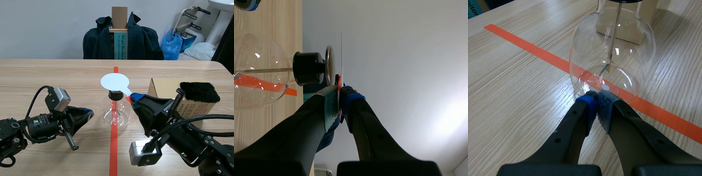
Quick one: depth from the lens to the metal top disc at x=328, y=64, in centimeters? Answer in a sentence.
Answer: In this image, the depth of the metal top disc at x=328, y=64 is roughly 14.8cm.
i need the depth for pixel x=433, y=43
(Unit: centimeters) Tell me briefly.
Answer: The range from the camera to pixel x=433, y=43 is 96.7cm.
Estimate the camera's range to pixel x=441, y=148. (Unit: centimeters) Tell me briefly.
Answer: Pixel x=441, y=148 is at a depth of 174.6cm.
